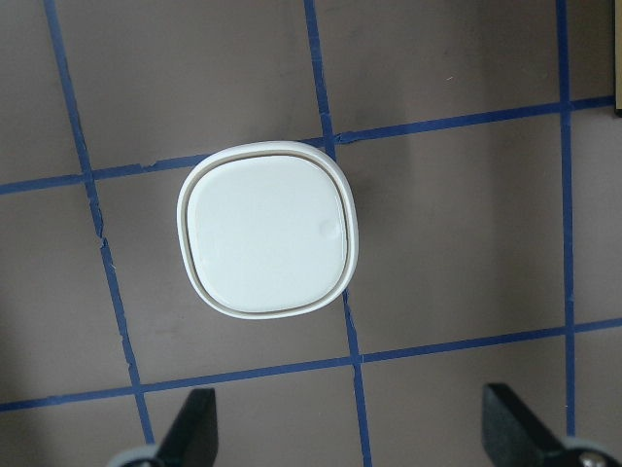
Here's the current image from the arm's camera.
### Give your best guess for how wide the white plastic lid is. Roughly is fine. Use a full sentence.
The real width of the white plastic lid is roughly 13 centimetres.

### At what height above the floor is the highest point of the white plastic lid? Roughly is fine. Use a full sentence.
Measured up from the floor, the highest point of the white plastic lid is at 14 centimetres.

